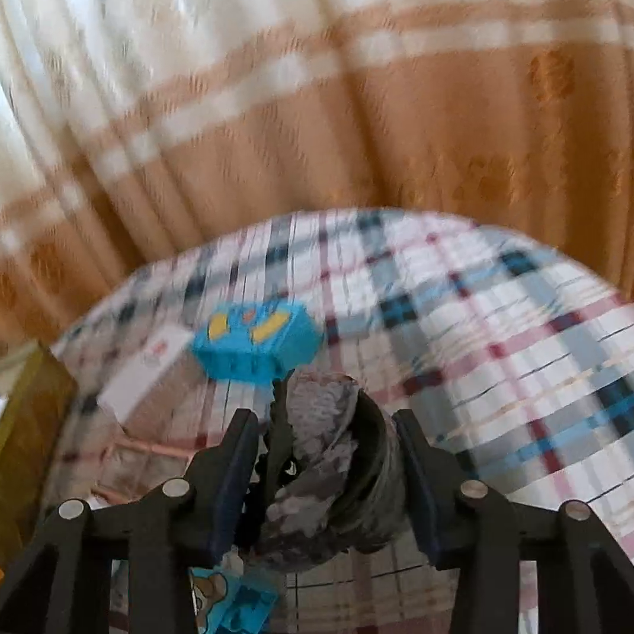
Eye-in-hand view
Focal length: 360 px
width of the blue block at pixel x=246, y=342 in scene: 5cm
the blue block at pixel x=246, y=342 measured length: 8cm
